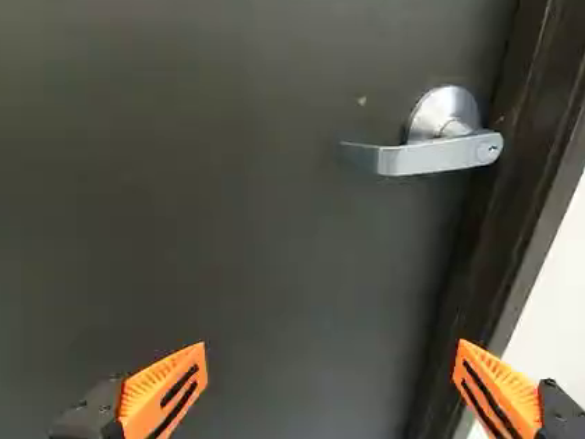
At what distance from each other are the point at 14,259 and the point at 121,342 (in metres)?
0.119

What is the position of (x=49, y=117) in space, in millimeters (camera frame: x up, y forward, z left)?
(69, 261, 169)

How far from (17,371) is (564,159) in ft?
1.846

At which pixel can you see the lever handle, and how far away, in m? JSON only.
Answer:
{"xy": [436, 151], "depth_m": 0.276}

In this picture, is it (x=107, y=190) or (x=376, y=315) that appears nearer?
(x=107, y=190)

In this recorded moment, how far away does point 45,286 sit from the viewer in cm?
30.1

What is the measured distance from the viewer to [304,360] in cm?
42.4

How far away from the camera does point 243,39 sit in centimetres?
27.7

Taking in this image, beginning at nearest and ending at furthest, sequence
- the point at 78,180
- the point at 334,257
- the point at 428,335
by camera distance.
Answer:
the point at 78,180 → the point at 334,257 → the point at 428,335

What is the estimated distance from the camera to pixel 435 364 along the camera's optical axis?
19.29 inches

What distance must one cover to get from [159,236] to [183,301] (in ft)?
0.248

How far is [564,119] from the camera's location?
29.3cm

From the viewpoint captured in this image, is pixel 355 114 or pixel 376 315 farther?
pixel 376 315

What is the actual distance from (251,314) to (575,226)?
0.407 meters

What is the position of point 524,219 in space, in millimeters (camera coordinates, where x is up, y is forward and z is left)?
(1, 334, -247)

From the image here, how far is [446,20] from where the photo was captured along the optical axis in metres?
0.315

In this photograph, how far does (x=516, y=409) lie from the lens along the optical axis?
107mm

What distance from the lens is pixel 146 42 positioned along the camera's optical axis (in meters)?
0.262
